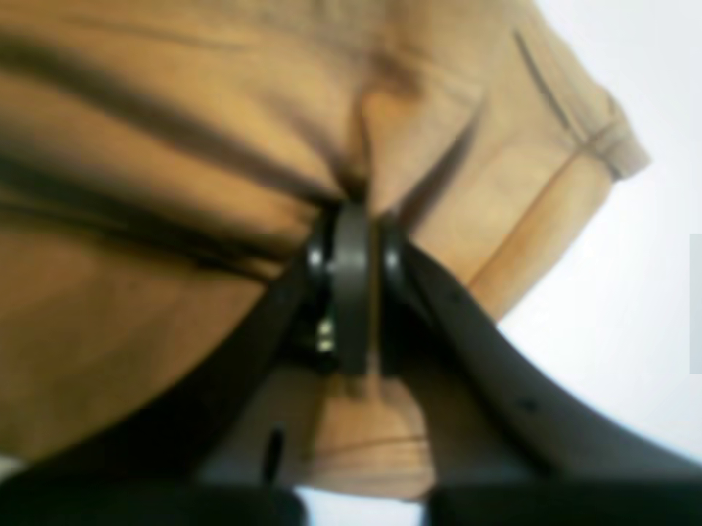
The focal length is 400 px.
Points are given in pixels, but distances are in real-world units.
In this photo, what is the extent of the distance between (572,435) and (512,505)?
0.064ft

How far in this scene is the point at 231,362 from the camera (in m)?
0.065

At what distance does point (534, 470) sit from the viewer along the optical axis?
49 mm

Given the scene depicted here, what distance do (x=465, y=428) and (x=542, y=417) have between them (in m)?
0.016

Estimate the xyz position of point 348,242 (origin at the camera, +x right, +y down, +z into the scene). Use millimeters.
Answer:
(-1, -5, 94)

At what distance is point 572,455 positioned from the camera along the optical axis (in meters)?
0.048

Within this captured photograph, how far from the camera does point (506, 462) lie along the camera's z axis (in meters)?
0.054

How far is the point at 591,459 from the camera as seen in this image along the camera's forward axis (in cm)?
4.7

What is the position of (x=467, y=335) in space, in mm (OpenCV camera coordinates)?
(20, 13, 69)

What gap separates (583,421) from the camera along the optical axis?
0.174 feet

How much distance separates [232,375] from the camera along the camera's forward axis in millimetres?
63

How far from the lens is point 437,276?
0.283 feet
